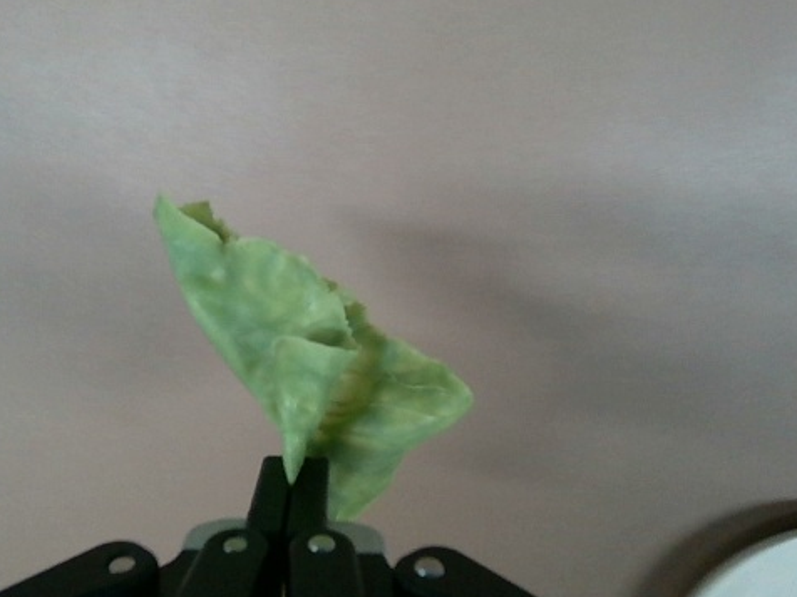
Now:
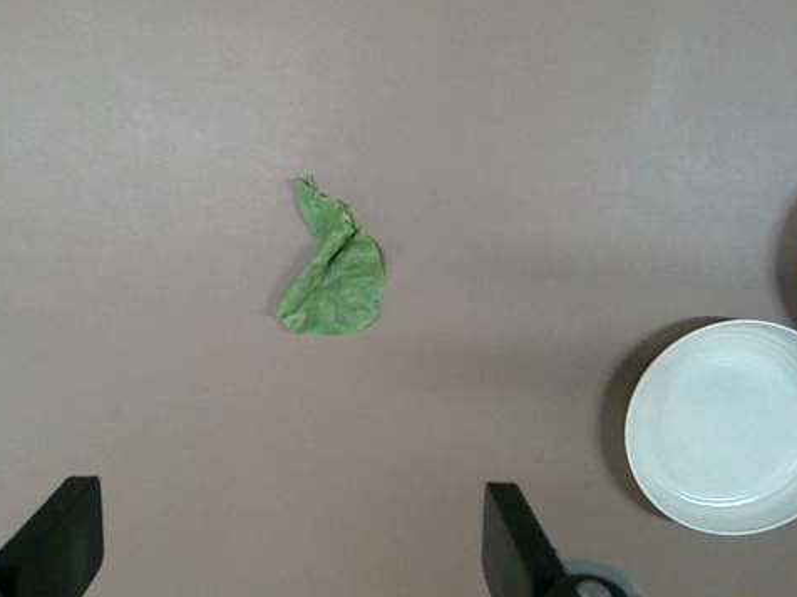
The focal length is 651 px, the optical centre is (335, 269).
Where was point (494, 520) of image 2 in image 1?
on the gripper
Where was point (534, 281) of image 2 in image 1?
[545, 418]
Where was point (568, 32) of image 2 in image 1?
[649, 5]
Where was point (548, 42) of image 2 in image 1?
[612, 21]
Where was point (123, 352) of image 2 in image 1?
out of view
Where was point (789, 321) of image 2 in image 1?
out of view
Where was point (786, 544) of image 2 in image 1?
out of view
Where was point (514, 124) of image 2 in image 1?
[538, 160]
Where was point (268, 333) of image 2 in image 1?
[117, 457]
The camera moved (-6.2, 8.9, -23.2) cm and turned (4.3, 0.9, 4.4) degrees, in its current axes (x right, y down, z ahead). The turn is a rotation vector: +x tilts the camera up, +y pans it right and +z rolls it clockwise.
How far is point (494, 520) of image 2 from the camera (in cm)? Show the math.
Match in image 1: it moves with the camera, so can't triangulate
Depth by eye ≈ 13.9 cm
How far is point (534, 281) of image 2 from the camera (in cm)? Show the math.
Match in image 1: (545, 418)
Lens distortion: small
With the camera's turn undone = (545, 418) rotated by (-4.3, -0.9, -4.4) degrees = (551, 453)
Parallax in y = 453 − 281 = 172 px
Pixels from centre = 453 − 269 = 184 px
Depth = (focal length × move down − pixels from centre × move ahead) ÷ parallax = (651 × 8.9 − 184 × (-23.2)) ÷ 172 = (5793.9 − (-4268.8)) ÷ 172 = 10062.7 ÷ 172 = 58.5 cm
